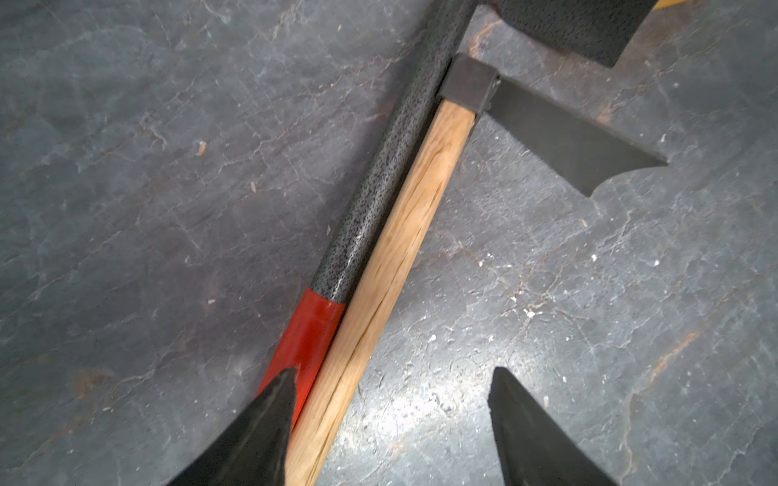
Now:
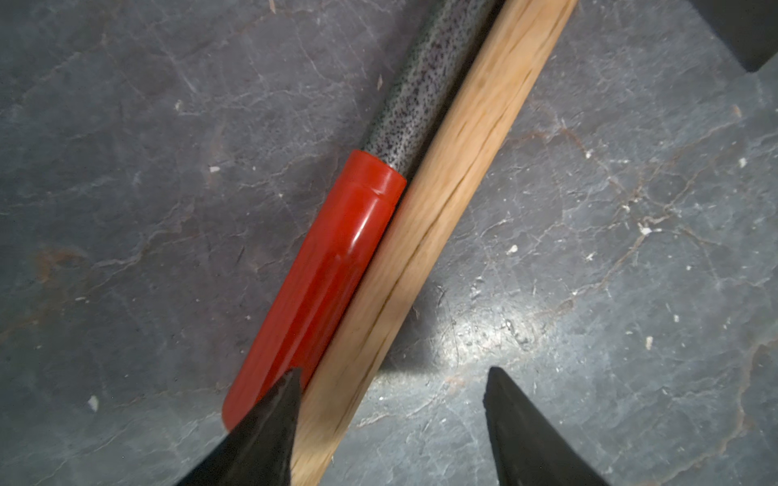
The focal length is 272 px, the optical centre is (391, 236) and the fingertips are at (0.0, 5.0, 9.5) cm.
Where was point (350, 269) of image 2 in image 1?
[305, 375]
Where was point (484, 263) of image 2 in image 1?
[411, 351]
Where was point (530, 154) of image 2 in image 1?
[438, 268]
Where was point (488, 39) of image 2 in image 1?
[391, 212]
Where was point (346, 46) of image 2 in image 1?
[304, 208]
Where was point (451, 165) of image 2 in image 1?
[372, 294]
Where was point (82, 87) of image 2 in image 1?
[120, 254]
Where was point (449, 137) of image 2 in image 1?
[371, 275]
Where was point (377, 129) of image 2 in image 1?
[321, 276]
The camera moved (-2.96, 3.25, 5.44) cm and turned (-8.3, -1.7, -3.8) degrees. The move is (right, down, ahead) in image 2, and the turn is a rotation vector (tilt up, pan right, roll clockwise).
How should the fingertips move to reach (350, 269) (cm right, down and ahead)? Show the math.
In image 1: (305, 375)
Lens distortion: small, but non-square pixels can throw off triangulation
Depth ≈ 10.1 cm
Right of the camera = (x − centre x) × depth ÷ focal length = (350 − 391) × 10.1 ÷ 272 = -1.5 cm
Down from the camera = (y − centre y) × depth ÷ focal length = (269 − 236) × 10.1 ÷ 272 = 1.2 cm
From the fingertips = (right, down, depth) − fingertips = (-1.5, 1.2, 10.1) − (0.0, 5.0, 9.5) = (-1.5, -3.8, 0.6) cm
Would closing now pinch that exact spot? no
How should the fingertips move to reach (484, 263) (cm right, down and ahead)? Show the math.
In image 1: (411, 351)
Lens distortion: small
Corrected for the turn = (411, 351) rotated by (8.3, 1.7, 3.8) degrees = (412, 308)
Disparity in x = 412 − 484 = -72 px
Pixels from centre = 412 − 391 = 21 px
Depth = (focal length × move right − pixels from centre × move ahead) ÷ disparity = (272 × (-2.96) − 21 × 5.44) ÷ (-72) = (-805.12 − 114.24) ÷ (-72) = -919.36 ÷ (-72) = 12.8 cm
Right of the camera = (x − centre x) × depth ÷ focal length = (484 − 391) × 12.8 ÷ 272 = 4.4 cm
Down from the camera = (y − centre y) × depth ÷ focal length = (263 − 236) × 12.8 ÷ 272 = 1.3 cm
From the fingertips = (right, down, depth) − fingertips = (4.4, 1.3, 12.8) − (0.0, 5.0, 9.5) = (4.4, -3.7, 3.3) cm
Would closing now pinch that exact spot? no
